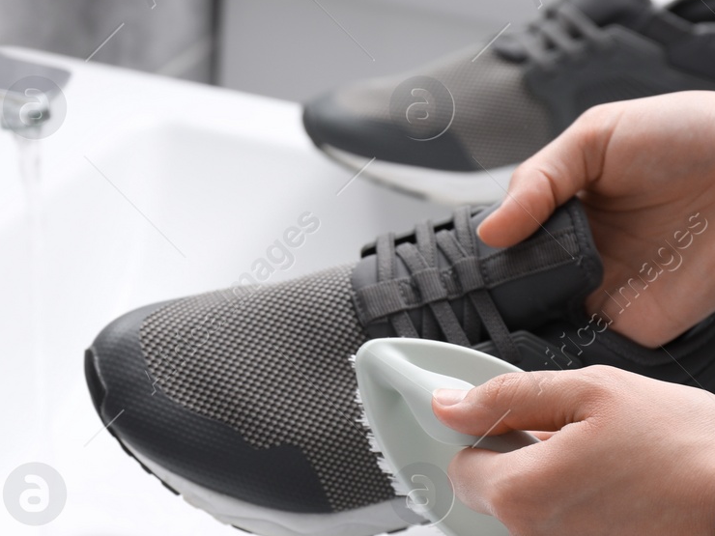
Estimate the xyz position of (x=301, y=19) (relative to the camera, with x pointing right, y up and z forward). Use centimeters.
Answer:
(-4, 18, 115)

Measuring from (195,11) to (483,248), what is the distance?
2.04 ft

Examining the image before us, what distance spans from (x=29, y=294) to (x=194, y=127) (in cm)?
16

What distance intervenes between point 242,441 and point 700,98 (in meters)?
0.25

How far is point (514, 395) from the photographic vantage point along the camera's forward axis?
513mm

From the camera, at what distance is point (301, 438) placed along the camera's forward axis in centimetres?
58

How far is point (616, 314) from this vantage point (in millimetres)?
643

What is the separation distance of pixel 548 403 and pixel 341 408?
0.36 ft

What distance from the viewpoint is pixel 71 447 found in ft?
2.61

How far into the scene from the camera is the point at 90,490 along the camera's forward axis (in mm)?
771

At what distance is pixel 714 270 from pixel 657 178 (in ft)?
0.15

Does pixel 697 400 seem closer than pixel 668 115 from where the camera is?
Yes

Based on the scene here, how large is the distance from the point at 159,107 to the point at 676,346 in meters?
0.40

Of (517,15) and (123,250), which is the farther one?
(517,15)

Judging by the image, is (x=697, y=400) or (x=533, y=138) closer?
(x=697, y=400)

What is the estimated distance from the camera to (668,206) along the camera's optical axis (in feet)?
2.23

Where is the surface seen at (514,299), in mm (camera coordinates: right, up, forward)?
(61, -13, 614)

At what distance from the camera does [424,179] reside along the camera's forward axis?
874 millimetres

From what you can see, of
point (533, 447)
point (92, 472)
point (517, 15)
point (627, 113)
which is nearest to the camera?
point (533, 447)

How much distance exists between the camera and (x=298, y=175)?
0.90 meters

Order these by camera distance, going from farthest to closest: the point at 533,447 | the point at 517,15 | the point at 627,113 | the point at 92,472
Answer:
the point at 517,15 → the point at 92,472 → the point at 627,113 → the point at 533,447

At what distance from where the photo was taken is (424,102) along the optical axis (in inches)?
34.0

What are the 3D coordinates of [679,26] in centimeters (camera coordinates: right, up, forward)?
(18, 13, 87)
